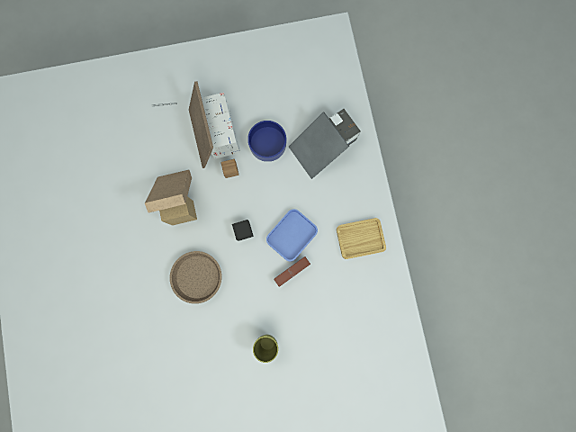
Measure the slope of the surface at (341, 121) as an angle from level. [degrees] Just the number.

0

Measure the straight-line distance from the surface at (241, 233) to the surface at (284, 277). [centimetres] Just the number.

13.7

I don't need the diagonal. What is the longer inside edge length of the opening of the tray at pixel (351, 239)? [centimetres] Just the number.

8.9

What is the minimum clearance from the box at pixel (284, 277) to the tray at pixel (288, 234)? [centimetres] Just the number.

0.7

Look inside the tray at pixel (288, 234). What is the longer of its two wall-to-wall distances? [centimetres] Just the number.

9.7

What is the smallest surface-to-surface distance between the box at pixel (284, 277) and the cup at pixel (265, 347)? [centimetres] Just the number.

10.4

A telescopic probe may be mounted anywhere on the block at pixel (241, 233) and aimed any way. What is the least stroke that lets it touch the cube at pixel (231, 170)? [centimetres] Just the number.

11.2

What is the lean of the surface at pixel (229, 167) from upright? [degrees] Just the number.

89

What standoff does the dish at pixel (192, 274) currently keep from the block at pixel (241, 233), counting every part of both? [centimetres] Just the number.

6.4

